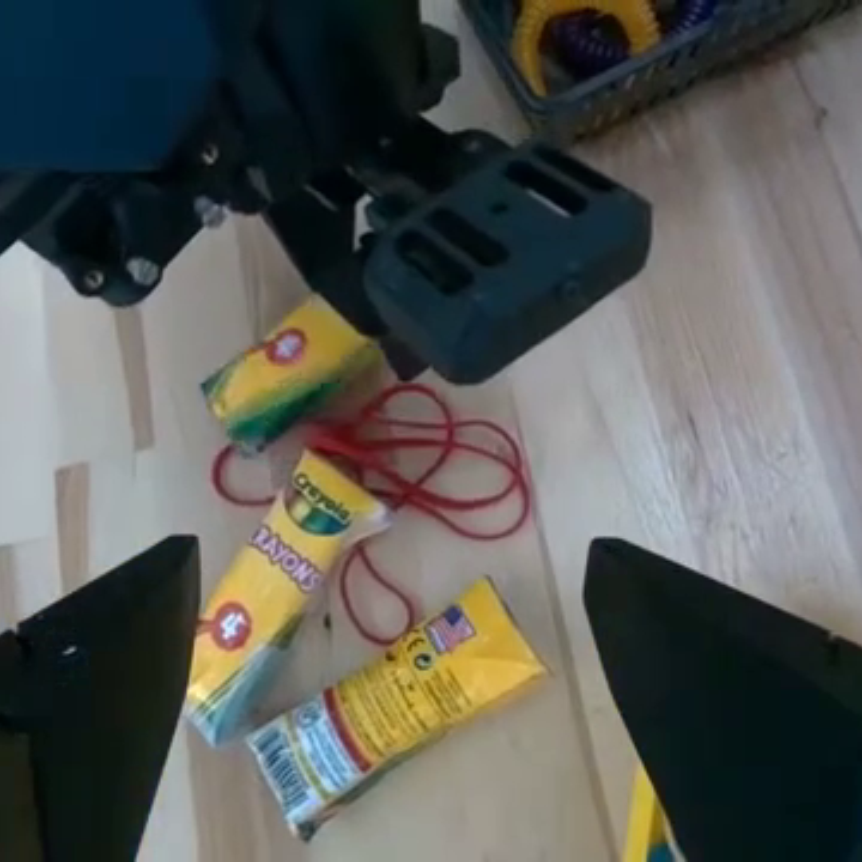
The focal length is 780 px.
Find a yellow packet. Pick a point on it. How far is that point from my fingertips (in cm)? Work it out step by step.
Where the fingertips would meet: pixel (397, 566), depth ≈ 10.9 cm
Yellow packet: pixel (460, 662), depth ≈ 23.3 cm
Ahead = object depth - fingertip depth = 23.3 - 10.9 = 12.4 cm
Right of the fingertips ≈ 3.1 cm
Down from the fingertips ≈ 5.0 cm
Distance = √(ahead² + right² + down²) = √(12.4² + 3.1² + 5.0²) = 13.7 cm
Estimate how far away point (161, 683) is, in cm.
8.8
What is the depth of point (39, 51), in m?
0.102
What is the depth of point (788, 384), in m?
0.248
